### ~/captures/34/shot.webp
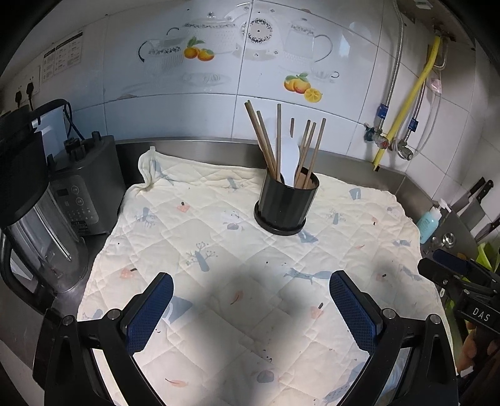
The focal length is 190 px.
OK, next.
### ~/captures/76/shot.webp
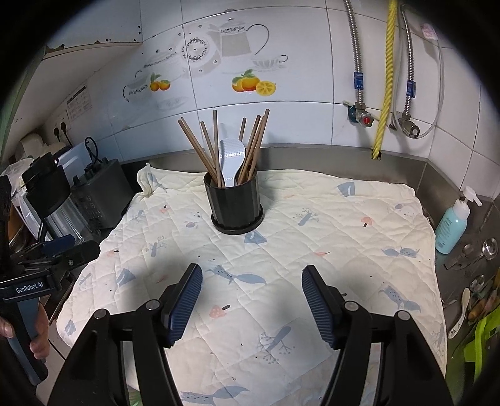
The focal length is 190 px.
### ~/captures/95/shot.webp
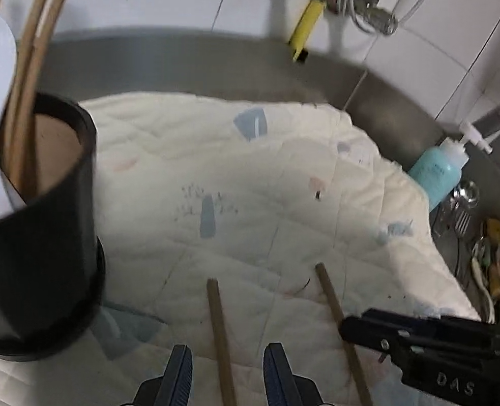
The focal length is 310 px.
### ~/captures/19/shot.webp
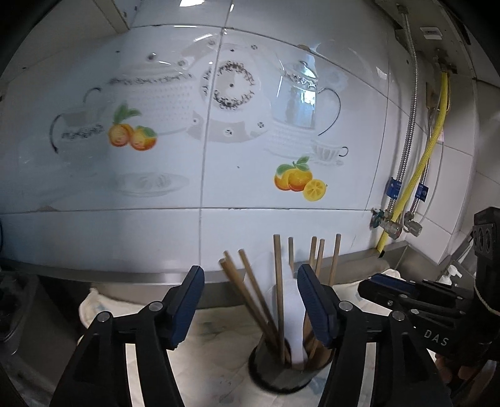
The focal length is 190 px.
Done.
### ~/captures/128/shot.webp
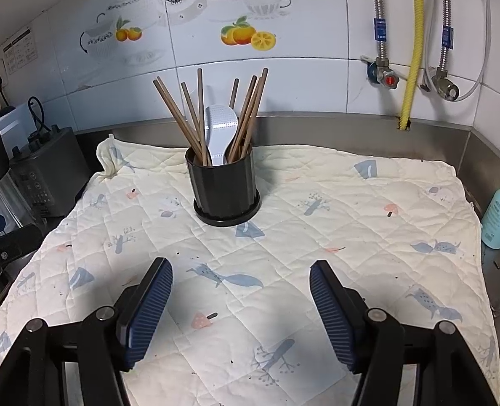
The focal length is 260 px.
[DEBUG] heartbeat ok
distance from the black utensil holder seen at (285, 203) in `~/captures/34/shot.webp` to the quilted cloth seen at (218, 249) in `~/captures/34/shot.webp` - 5.6 inches
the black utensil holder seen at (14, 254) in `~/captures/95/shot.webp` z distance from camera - 3.4 inches
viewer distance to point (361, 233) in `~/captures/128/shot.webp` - 14.5 inches
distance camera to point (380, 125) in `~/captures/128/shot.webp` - 17.2 inches
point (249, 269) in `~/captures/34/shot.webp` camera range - 12.1 inches
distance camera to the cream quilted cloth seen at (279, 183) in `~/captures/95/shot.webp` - 12.6 inches
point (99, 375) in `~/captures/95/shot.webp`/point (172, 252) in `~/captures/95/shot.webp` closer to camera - Point (99, 375) in `~/captures/95/shot.webp`
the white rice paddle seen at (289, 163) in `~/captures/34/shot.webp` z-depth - 14.3 inches
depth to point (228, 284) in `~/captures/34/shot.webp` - 11.1 inches
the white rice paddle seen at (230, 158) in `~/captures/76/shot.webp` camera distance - 14.8 inches
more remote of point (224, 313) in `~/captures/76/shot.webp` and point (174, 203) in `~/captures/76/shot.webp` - Point (174, 203) in `~/captures/76/shot.webp`
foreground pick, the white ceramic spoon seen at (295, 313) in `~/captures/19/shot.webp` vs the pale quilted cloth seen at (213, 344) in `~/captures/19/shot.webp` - The white ceramic spoon
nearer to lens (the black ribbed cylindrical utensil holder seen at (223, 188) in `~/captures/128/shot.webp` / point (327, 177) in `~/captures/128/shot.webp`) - The black ribbed cylindrical utensil holder seen at (223, 188) in `~/captures/128/shot.webp`
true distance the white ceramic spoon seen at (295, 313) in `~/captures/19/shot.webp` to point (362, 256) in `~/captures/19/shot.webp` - 10.7 inches
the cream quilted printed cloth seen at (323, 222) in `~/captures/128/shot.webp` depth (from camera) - 15.5 inches
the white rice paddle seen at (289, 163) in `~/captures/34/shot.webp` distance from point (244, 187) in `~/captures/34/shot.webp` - 5.7 inches
